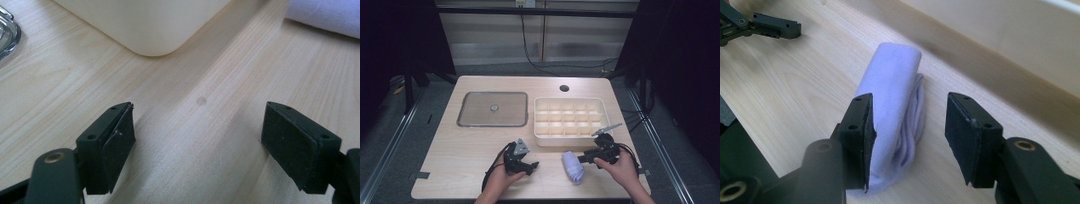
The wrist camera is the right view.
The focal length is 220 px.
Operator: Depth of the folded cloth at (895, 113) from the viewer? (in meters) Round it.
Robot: Around 0.14 meters.
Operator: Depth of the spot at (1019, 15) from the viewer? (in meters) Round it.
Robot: Around 0.10 meters.
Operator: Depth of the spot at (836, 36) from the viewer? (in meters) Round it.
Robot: Around 0.20 meters.
